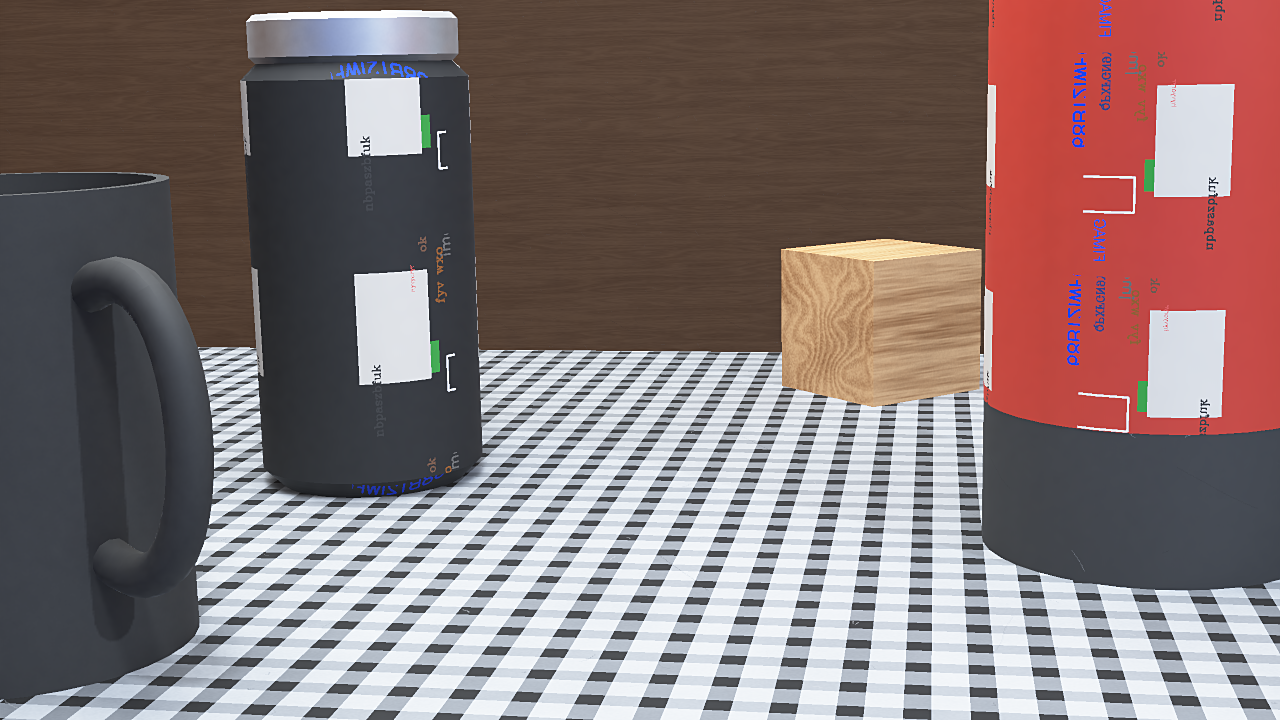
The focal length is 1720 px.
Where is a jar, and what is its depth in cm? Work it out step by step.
Pixel: (362, 251)
Edges: (251, 258), (474, 249)
Size in the image = √((474 − 251)² + (258 − 249)²) = 223 px
True size ≈ 6.9 cm
Distance from the camera = focal length × true size ÷ size in the image = 1720 × 6.9 ÷ 223 = 53.2 cm
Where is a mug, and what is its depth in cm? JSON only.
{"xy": [96, 433], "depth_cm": 37.5}
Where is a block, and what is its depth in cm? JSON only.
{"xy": [881, 320], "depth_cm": 65.6}
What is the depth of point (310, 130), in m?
0.51
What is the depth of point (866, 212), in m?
3.52
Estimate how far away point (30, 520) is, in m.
0.37
